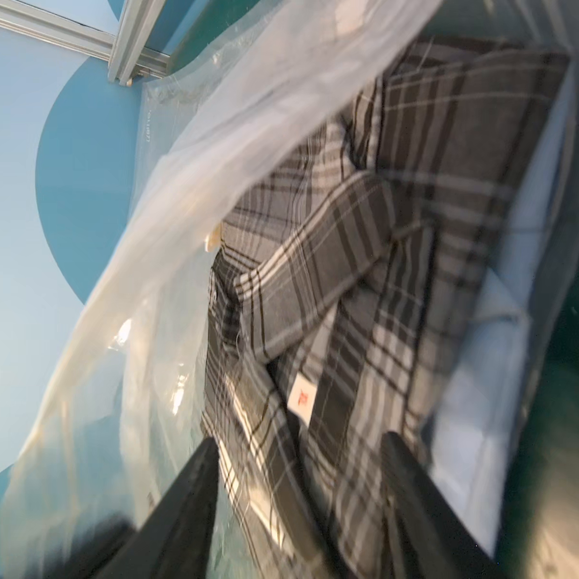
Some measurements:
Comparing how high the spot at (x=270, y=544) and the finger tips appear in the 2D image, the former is lower.
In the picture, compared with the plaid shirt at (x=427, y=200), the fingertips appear lower.
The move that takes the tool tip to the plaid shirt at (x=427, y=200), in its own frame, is 5.1 cm to the right, 6.0 cm up and 5.6 cm forward.
